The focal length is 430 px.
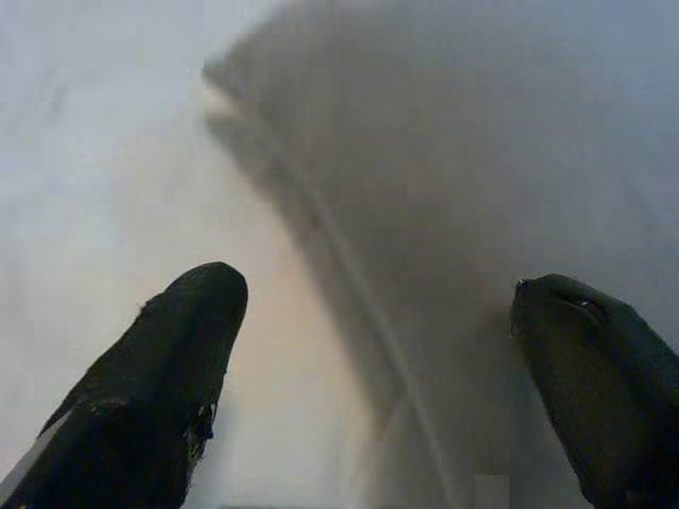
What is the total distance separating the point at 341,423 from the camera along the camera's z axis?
190 mm

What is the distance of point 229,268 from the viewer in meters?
0.102

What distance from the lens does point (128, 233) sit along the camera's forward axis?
9.59 inches

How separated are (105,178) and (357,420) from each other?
8.18 inches

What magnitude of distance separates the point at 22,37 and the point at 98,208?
196mm

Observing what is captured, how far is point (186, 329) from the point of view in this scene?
71 millimetres

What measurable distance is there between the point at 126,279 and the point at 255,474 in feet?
0.393

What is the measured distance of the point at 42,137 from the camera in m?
0.274

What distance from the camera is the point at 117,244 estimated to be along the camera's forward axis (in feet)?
0.781

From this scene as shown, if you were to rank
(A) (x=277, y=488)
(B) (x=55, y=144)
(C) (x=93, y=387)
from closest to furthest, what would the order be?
(C) (x=93, y=387), (A) (x=277, y=488), (B) (x=55, y=144)

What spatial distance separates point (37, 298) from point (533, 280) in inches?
8.93

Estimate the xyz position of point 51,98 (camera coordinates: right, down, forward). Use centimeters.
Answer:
(-20.4, -11.1, 29.8)

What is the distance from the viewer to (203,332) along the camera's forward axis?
7.6cm

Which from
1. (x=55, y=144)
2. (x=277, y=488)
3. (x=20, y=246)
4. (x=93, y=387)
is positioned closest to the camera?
(x=93, y=387)

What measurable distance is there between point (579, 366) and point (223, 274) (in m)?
0.073

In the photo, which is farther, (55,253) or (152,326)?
(55,253)

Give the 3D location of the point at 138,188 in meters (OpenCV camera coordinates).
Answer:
(-0.126, -0.042, 0.264)

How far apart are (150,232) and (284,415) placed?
13.1cm

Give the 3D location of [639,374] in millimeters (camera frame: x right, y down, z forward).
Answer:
(45, 18, 65)

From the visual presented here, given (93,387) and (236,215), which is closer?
(93,387)

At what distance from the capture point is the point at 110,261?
23.1 cm

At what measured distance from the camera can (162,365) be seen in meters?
0.064
